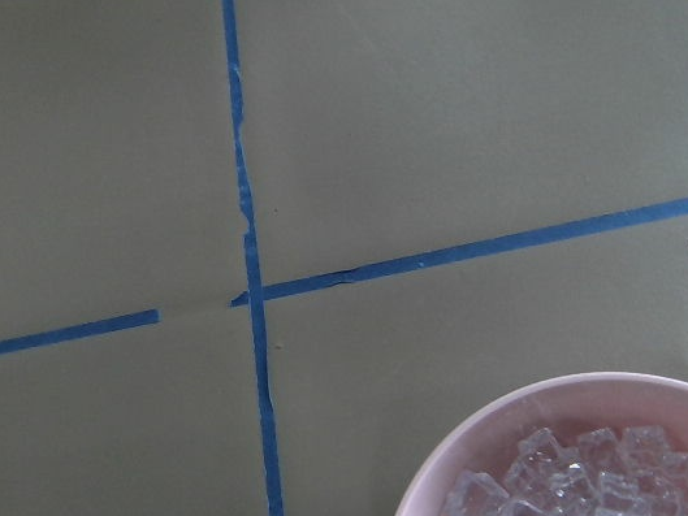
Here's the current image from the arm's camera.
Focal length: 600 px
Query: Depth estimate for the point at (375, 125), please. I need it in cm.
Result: 42.6 cm
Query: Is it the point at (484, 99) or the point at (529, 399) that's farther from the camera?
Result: the point at (484, 99)
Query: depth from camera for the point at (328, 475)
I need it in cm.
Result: 36.8 cm
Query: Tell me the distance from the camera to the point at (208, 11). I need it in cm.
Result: 49.1 cm
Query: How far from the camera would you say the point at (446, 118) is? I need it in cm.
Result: 41.5 cm
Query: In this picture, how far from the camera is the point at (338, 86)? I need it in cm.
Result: 44.2 cm
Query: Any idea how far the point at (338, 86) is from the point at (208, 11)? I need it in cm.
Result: 13.8 cm
